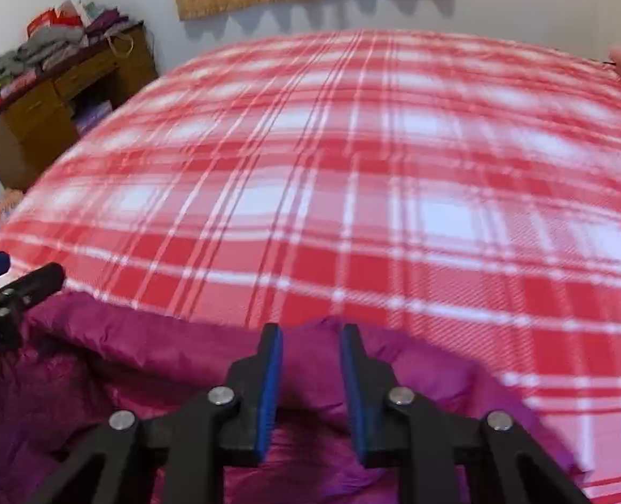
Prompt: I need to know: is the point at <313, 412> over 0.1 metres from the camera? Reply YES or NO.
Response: YES

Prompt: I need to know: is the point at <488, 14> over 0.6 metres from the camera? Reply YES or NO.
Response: YES

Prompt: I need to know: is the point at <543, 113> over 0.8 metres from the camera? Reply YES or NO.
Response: NO

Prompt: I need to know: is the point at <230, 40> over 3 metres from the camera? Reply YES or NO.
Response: NO

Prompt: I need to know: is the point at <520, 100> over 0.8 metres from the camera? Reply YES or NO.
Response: NO

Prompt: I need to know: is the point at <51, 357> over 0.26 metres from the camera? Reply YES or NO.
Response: NO

